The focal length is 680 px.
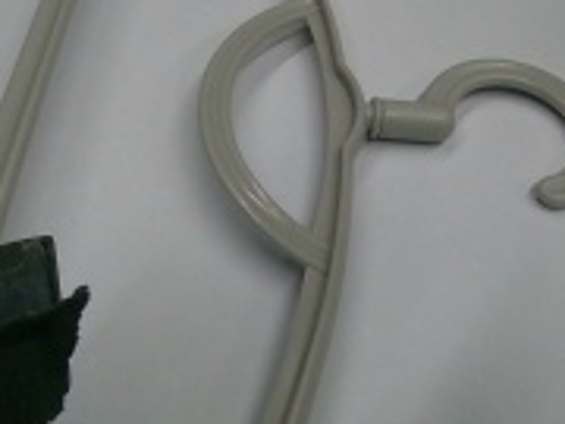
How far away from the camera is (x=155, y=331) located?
0.617 ft

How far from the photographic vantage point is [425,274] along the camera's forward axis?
0.657 ft

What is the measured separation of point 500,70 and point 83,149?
15.3cm

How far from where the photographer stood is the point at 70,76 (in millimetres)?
253

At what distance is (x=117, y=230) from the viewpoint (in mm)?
209

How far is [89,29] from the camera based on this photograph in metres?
0.271

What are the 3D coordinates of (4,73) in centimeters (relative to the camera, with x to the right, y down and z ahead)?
(-9.9, -5.0, 25.3)

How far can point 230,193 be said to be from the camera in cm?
21.3

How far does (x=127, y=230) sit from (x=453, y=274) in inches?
3.88

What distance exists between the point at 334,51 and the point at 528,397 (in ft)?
0.471

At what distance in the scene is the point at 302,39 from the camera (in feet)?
0.891

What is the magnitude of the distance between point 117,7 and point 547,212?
185 millimetres

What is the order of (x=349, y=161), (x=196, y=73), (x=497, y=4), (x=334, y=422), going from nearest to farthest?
(x=334, y=422) < (x=349, y=161) < (x=196, y=73) < (x=497, y=4)

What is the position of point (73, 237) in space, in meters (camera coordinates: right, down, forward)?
(-0.061, 0.007, 0.207)

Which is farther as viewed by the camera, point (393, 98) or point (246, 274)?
point (393, 98)

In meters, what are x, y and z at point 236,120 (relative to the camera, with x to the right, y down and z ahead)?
(-0.015, -0.032, 0.241)

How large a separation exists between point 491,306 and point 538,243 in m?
0.030

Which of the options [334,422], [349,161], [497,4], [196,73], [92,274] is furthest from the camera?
[497,4]

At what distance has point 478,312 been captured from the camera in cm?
19.2

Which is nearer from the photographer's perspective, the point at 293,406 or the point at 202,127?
the point at 293,406

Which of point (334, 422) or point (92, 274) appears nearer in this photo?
point (334, 422)

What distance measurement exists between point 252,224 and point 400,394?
66 millimetres

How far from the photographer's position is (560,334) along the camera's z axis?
7.36 inches
